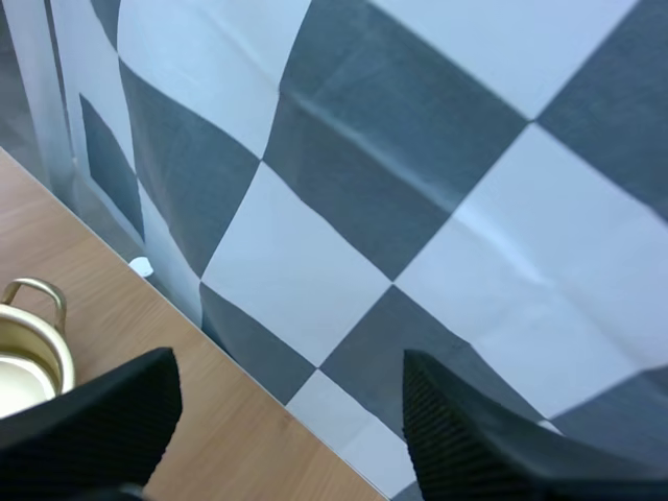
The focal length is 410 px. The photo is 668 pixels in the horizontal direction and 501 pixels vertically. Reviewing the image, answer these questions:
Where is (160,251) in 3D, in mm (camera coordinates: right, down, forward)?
(-215, -5, 492)

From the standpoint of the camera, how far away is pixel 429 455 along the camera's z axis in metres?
0.091

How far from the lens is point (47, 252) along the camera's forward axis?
47.2 cm

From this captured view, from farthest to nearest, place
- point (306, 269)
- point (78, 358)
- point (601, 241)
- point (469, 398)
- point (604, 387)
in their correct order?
1. point (78, 358)
2. point (306, 269)
3. point (604, 387)
4. point (601, 241)
5. point (469, 398)

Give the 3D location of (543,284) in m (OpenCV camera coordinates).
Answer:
(0.139, 0.020, 0.270)

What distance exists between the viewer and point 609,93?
0.205 m

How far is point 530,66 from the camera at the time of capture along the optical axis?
218 mm

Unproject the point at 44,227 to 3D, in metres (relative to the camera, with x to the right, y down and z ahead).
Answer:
(-0.356, -0.034, 0.488)

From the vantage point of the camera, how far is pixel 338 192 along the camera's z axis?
1.059ft

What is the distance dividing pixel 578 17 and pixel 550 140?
0.200 ft

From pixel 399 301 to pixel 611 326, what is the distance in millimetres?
148

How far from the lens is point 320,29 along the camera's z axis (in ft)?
0.880

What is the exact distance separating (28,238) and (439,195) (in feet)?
1.562

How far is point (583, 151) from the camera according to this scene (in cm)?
22.2

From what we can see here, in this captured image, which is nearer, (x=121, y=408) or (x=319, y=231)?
(x=121, y=408)

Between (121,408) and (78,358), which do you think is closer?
(121,408)

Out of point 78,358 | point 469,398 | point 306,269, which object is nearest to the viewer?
point 469,398

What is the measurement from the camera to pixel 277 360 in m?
0.452

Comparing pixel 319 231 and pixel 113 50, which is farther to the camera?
pixel 113 50

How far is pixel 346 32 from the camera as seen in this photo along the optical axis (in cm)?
26.1

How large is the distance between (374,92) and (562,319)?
199 millimetres

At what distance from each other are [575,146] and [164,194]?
389 mm

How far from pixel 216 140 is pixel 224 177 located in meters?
0.035
